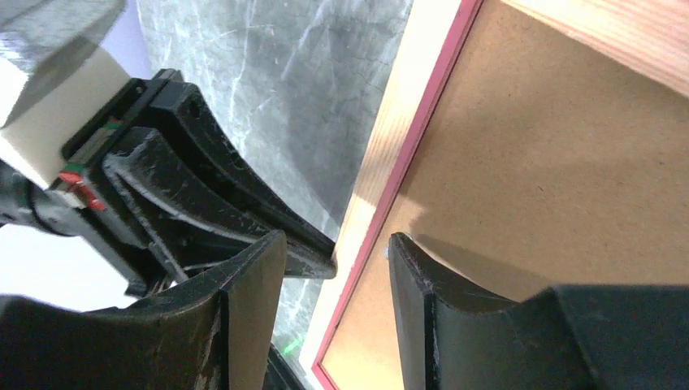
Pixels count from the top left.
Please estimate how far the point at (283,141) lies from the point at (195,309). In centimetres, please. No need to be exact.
18 centimetres
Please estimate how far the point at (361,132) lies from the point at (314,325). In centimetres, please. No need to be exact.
16 centimetres
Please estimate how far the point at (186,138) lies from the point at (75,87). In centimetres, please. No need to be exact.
4 centimetres
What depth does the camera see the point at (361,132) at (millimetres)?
172 millimetres
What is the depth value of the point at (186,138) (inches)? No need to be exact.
6 inches
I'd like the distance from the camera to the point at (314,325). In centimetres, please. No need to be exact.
27 centimetres
